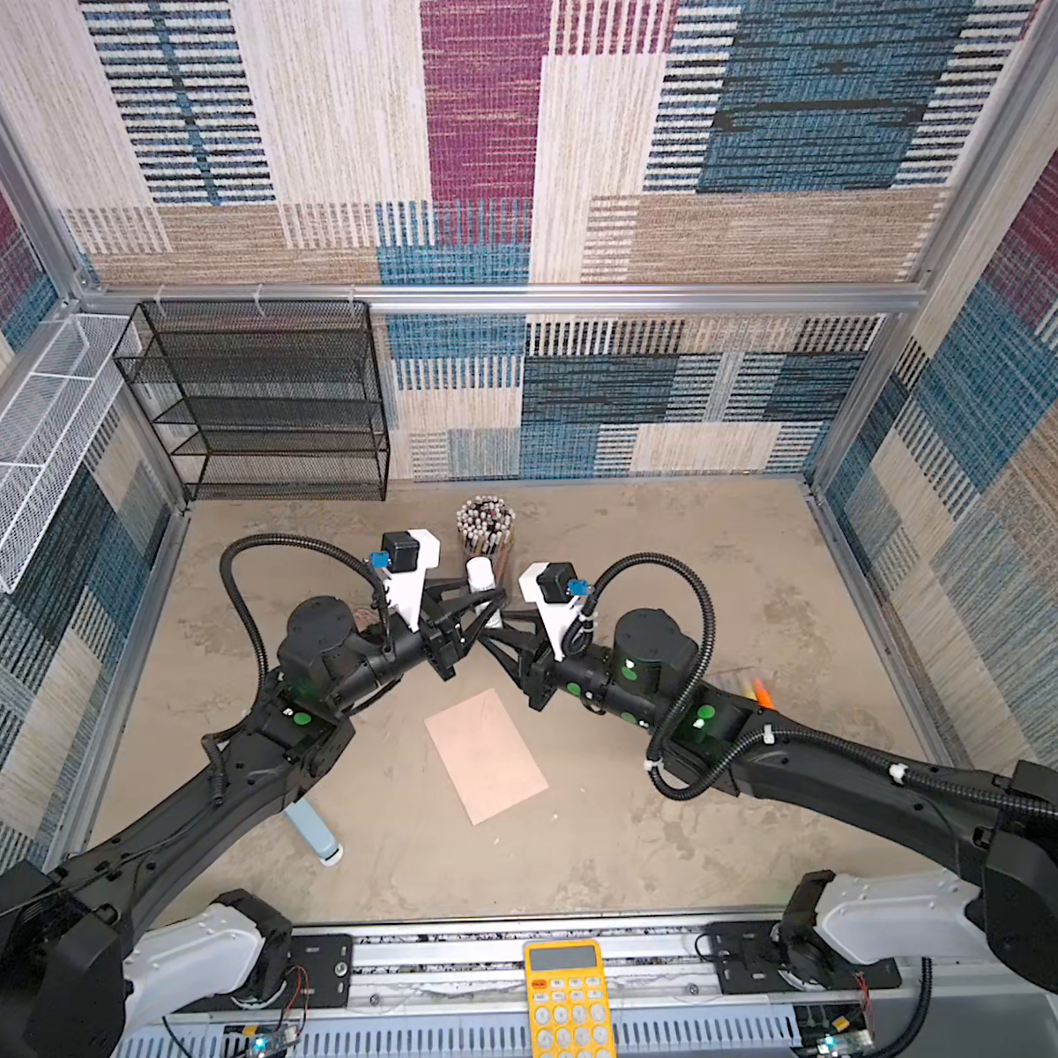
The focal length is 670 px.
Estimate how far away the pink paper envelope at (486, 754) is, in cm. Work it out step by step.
Actual size ≈ 15.8 cm
Opposite edges: (460, 702), (512, 806)
Size in pixels = √((512 − 460)² + (806 − 702)²) = 116 px
Distance = focal length × actual size ÷ size in pixels = 670 × 15.8 ÷ 116 = 91.3 cm
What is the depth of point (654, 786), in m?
0.590
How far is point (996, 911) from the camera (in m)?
0.440
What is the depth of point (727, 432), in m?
1.193
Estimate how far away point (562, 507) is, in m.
1.195
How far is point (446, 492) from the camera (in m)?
1.243
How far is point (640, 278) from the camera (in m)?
0.967
